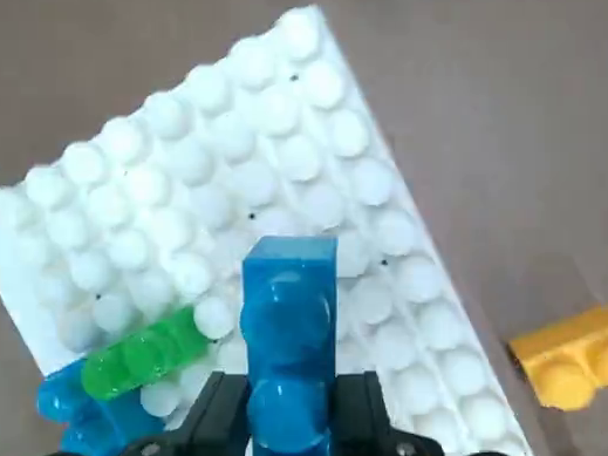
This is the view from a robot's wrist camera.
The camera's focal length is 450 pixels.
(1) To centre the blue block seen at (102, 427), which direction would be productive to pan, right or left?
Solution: left
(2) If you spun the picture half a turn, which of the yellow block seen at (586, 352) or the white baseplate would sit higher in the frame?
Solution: the yellow block
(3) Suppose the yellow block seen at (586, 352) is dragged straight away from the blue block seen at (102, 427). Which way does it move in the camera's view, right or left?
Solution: right
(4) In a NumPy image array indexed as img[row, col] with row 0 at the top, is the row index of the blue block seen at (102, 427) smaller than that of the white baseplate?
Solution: no
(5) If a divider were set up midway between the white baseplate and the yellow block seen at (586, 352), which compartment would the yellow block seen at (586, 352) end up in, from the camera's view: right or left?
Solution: right
